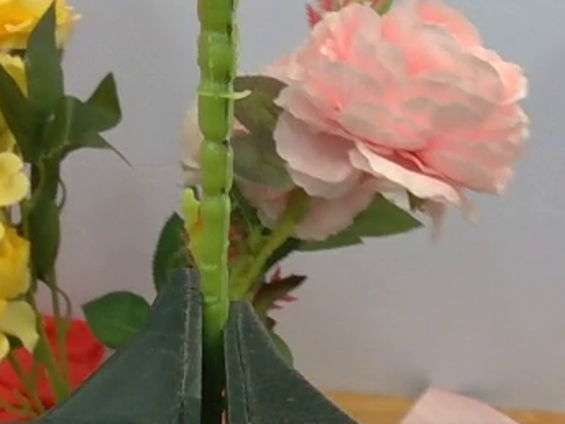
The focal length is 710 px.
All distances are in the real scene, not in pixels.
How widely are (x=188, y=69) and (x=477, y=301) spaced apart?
367 millimetres

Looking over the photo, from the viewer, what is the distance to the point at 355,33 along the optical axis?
0.700 feet

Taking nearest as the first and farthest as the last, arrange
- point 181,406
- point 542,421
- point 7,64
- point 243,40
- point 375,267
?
point 181,406
point 7,64
point 243,40
point 375,267
point 542,421

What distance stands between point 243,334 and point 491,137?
12.5cm

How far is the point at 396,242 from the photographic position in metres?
0.697

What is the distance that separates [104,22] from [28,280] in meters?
0.342

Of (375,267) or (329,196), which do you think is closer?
(329,196)

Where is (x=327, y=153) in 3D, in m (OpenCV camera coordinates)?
(0.013, -0.018, 0.218)

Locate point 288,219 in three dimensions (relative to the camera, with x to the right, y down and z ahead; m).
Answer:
(0.001, 0.003, 0.258)

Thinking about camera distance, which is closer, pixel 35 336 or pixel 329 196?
pixel 329 196

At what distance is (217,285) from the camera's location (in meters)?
0.120

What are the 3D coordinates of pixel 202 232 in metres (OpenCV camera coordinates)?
(-0.014, 0.003, 0.118)

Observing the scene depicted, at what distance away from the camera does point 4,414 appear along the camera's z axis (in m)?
0.578

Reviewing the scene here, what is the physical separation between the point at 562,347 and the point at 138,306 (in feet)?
1.760

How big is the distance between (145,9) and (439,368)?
1.541ft

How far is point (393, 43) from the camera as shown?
0.209 meters

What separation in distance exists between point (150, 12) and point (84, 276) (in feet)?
0.890

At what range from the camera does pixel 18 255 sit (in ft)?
1.003

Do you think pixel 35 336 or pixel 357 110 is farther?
pixel 35 336

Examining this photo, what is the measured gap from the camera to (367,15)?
215 millimetres

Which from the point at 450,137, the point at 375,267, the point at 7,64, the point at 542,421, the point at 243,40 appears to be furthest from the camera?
the point at 542,421

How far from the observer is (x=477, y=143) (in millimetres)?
214

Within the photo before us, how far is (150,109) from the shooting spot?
0.632 meters
